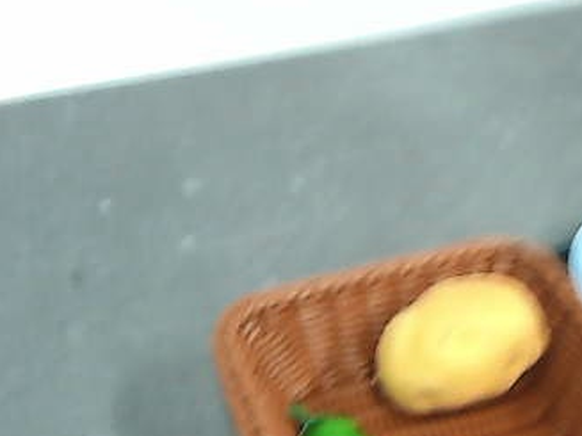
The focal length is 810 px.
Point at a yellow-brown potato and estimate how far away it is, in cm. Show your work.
Pixel: (460, 346)
Endpoints: (375, 365), (545, 316)
Size in the image = sqrt((545 - 375)**2 + (365 - 316)**2) = 177 px
Real size ~ 9.2 cm
Depth = focal length * real size / size in the image = 810 * 9.2 / 177 = 42.1 cm
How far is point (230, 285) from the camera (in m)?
0.536
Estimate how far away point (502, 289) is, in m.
0.420
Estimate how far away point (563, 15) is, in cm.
84.4
